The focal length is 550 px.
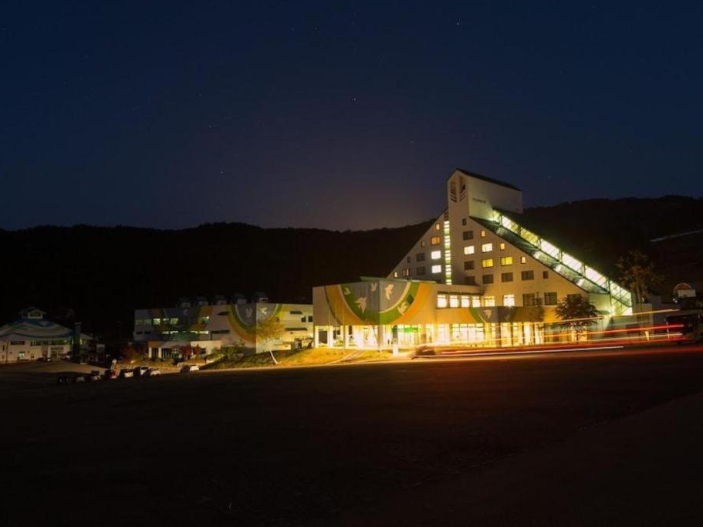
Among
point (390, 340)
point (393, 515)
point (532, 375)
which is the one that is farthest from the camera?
point (390, 340)

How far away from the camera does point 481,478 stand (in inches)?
265

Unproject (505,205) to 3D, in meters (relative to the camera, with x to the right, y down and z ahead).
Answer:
(20.48, -7.70, 72.31)

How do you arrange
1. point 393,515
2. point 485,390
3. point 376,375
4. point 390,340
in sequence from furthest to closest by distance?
point 390,340 → point 376,375 → point 485,390 → point 393,515

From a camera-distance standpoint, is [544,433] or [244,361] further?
[244,361]

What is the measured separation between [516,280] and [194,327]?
41347mm

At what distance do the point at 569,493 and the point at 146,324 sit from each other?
81.6 m

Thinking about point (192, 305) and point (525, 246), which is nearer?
point (525, 246)

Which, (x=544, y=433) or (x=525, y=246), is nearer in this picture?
(x=544, y=433)

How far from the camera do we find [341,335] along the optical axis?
58.8m

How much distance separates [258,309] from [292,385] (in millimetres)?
43588

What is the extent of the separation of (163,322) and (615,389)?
71649mm

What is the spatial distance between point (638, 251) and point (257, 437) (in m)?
60.9

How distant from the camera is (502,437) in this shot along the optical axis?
9.12 metres

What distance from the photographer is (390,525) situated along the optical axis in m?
5.36

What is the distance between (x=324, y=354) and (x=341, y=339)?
17.0ft

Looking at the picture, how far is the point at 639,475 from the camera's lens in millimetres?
6473

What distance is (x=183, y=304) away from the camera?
7816 cm

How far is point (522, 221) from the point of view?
70398 mm

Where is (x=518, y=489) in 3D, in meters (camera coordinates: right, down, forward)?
(1.91, 2.59, 6.20)

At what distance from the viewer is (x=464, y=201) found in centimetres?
6693

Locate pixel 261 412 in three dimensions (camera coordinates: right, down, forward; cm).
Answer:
(-226, 376, 1380)

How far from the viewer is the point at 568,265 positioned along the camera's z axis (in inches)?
2367
